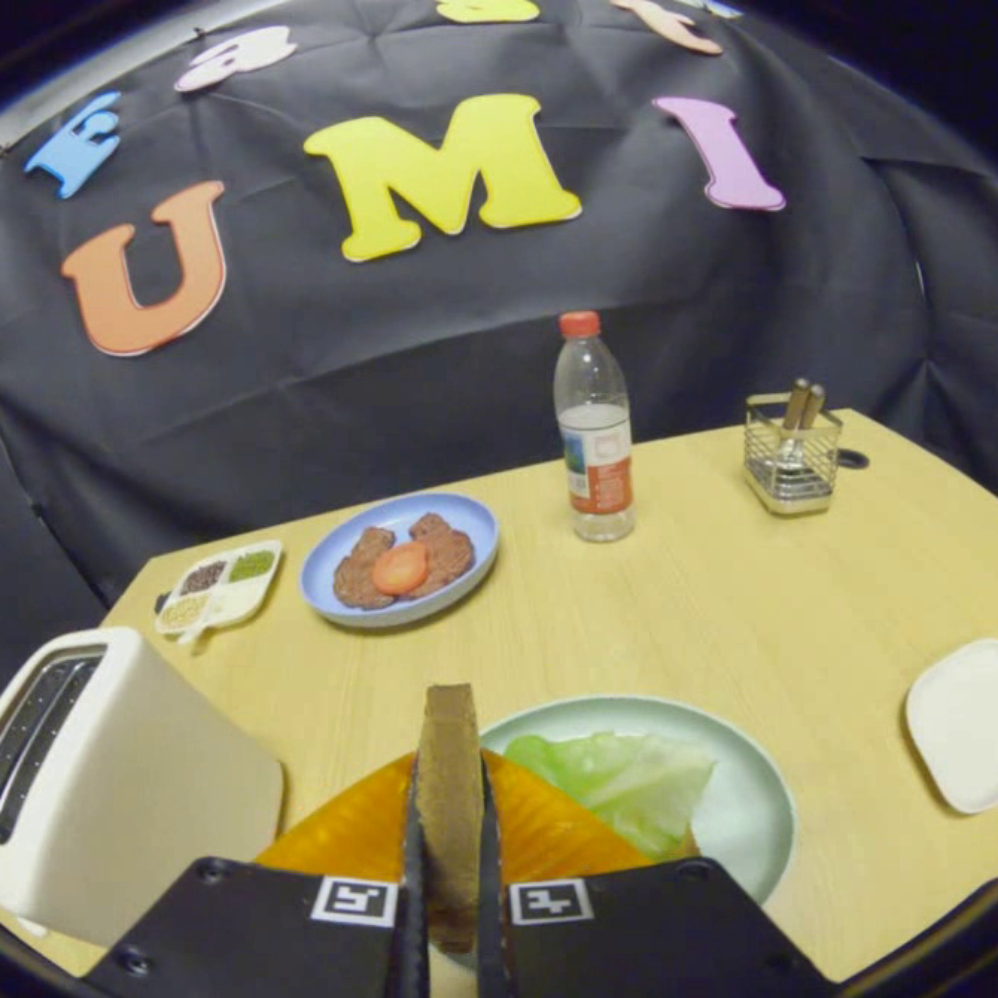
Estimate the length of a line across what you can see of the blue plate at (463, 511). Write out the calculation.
Physical size ≈ 21.3 cm
Edge pixels: (304, 597), (496, 525)
Size in the image = √((496 - 304)² + (597 - 525)²) = 205 px
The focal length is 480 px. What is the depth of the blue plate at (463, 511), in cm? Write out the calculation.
Distance = focal length × physical size / size in the image = 480 × 21.3 / 205 = 49.9 cm
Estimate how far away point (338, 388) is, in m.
0.684
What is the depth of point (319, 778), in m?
0.288
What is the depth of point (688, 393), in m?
0.697
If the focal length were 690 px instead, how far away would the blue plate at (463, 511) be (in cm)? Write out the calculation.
Distance = focal length × physical size / size in the image = 690 × 21.3 / 205 = 71.7 cm
